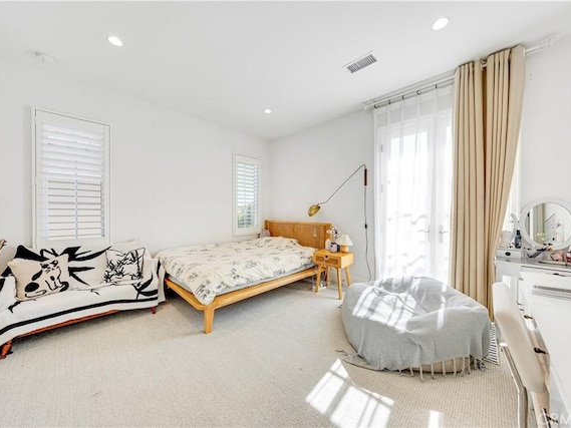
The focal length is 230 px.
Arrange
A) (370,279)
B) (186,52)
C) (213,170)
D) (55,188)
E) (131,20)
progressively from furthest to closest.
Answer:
(213,170)
(370,279)
(55,188)
(186,52)
(131,20)

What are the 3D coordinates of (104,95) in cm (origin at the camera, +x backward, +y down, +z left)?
(-297, -152, 233)

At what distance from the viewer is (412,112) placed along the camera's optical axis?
9.61ft

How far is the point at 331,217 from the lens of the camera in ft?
12.8

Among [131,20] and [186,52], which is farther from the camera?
[186,52]

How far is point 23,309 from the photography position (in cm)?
196

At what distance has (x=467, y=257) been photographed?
8.00 ft

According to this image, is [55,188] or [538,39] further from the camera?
[55,188]

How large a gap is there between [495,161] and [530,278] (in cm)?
139

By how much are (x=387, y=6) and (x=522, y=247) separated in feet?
8.24

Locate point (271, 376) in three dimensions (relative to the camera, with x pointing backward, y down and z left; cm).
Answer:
(-168, 119, 10)

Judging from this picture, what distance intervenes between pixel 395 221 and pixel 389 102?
1.59 metres

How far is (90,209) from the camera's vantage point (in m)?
2.86

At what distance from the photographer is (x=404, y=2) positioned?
168cm

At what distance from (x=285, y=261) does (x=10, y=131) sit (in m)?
3.32

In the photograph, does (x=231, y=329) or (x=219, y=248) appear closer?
(x=231, y=329)

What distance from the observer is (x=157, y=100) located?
325 centimetres

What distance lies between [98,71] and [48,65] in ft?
1.55

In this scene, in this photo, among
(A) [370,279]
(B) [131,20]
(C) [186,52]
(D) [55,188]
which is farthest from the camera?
(A) [370,279]

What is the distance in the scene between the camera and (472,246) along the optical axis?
2388 millimetres

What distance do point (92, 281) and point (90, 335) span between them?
63 centimetres

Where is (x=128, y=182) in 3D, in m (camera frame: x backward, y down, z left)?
(-3.15, -0.42, 2.15)

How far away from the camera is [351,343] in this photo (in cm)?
203
